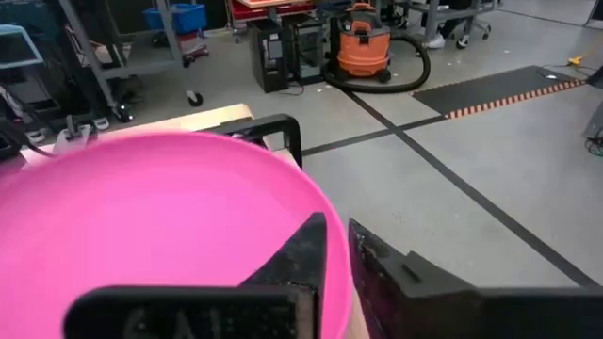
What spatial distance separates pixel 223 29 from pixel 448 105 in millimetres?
2957

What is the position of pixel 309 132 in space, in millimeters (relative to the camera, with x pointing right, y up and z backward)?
(48, 266, -2112)

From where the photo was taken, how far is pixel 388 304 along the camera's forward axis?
0.217 ft

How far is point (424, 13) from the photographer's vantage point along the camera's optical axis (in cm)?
326.8

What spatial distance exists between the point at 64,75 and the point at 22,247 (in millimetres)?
2608

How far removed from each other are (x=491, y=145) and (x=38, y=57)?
112.88 inches

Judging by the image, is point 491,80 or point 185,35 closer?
point 491,80

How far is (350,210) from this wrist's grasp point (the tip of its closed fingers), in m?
1.448

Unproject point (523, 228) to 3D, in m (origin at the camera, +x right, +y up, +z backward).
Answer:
(1.020, -0.266, -1.393)

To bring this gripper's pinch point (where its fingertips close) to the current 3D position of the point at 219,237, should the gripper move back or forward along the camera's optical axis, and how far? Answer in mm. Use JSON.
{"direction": "forward", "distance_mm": 75}

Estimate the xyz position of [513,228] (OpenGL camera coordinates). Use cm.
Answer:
(97.9, -26.7, -139.6)

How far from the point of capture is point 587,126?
78.42 inches

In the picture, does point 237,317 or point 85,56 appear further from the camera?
point 85,56

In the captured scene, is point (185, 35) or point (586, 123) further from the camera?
point (185, 35)

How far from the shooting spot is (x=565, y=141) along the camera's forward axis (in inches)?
74.52

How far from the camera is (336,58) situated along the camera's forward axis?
2796 mm

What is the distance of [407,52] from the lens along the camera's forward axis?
314.0 centimetres

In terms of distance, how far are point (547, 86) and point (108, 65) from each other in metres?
3.489

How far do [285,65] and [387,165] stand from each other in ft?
4.480

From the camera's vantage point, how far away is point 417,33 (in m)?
3.402

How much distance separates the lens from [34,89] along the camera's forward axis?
2.077 metres

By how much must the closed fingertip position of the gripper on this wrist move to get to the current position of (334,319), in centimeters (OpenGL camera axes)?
(0.4, -5.2, -3.4)

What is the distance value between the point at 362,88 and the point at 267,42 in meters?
0.868

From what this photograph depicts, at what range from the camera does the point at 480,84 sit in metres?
2.565

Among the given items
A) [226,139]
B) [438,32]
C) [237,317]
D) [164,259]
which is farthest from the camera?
[438,32]

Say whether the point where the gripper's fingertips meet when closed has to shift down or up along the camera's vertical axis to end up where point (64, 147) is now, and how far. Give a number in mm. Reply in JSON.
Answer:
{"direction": "up", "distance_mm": 59}

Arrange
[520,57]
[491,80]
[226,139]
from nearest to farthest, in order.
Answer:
[226,139] → [491,80] → [520,57]
